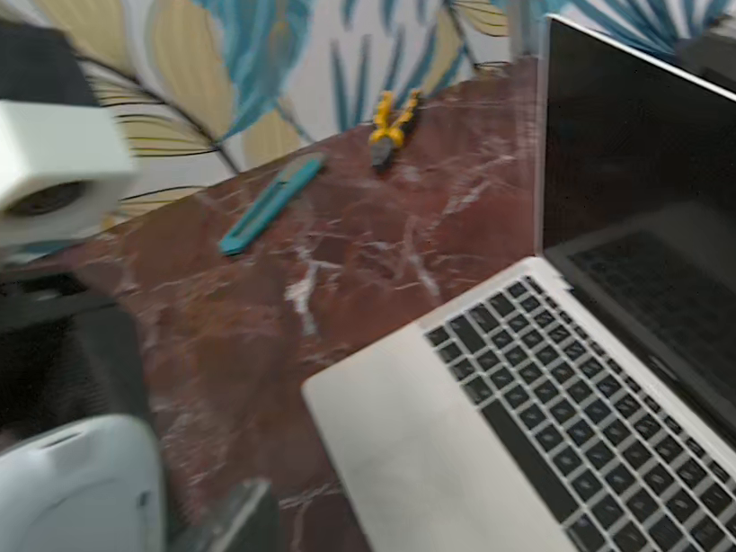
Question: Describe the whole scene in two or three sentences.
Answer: An open laptop sits on a reddish-brown marbled surface, with a utility knife and a pair of pliers lying near the back edge. Behind them is a backdrop with a large leaf print. White and dark parts, probably belonging to the gripper, show along the left side.

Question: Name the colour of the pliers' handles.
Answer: Yellow

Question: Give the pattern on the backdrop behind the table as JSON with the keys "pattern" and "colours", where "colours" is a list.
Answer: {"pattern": "large leaves", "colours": ["white", "teal", "beige"]}

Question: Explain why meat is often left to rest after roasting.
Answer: Resting lets the juices settle back through the meat, so less is lost when it is carved.

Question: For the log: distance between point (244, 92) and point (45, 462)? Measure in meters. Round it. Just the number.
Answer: 0.64

